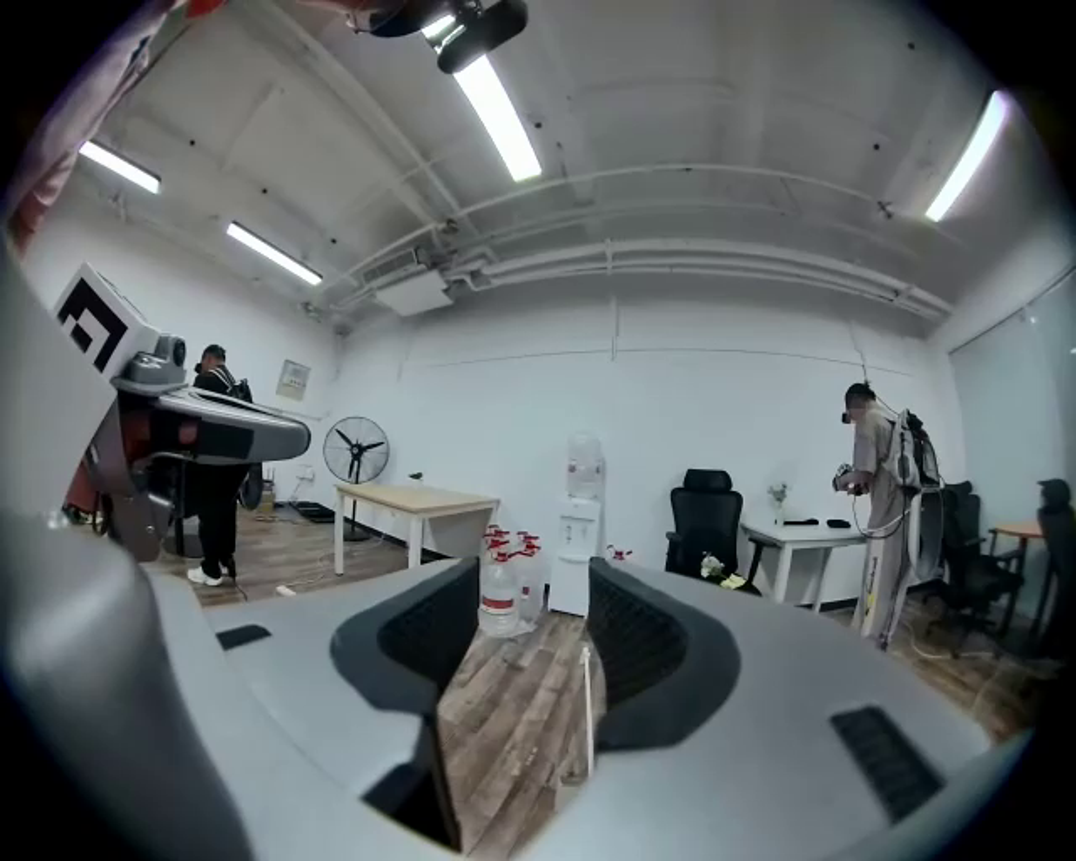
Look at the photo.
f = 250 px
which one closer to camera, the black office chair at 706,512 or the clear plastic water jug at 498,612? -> clear plastic water jug
